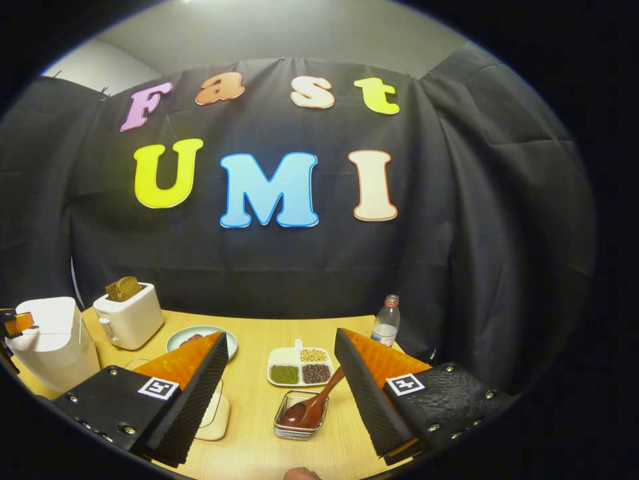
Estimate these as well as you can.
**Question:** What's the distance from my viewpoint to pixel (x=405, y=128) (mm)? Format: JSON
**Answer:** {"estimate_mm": 753}

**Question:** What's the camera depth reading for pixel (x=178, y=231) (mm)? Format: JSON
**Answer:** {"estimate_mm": 659}

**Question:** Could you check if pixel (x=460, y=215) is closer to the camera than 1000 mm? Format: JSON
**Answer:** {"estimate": true}

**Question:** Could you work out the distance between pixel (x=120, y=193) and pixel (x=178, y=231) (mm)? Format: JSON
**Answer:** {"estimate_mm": 364}

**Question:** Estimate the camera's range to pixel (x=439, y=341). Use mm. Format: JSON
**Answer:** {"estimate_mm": 644}

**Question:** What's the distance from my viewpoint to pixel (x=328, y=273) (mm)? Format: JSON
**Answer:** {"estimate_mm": 754}

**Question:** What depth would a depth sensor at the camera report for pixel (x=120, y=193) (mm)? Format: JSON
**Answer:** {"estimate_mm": 582}

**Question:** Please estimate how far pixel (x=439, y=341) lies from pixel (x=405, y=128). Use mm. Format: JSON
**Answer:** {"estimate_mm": 969}

